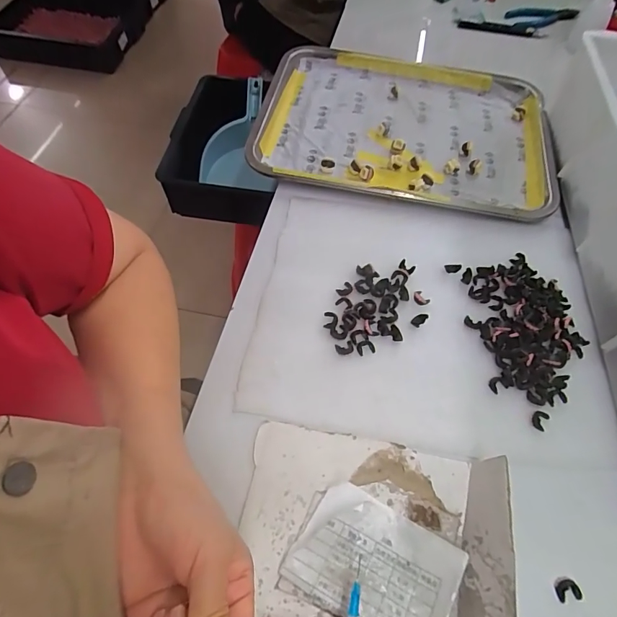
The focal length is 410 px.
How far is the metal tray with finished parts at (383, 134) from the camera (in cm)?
51.1
